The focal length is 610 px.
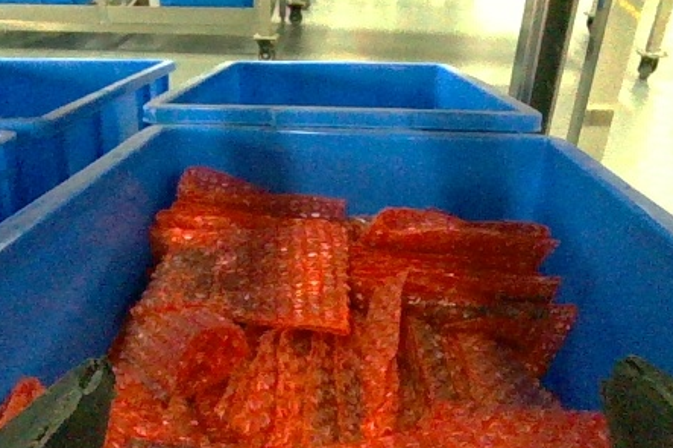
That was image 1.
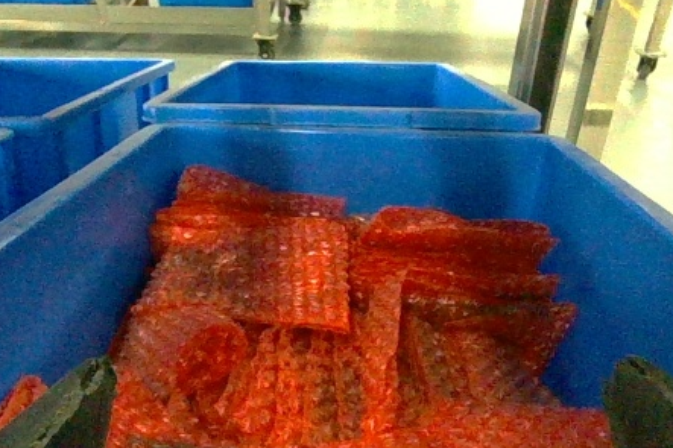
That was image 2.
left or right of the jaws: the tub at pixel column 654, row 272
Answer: right
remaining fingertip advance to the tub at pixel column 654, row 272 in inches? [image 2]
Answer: 7.6
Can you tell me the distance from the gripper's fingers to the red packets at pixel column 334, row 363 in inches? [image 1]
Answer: 10.3
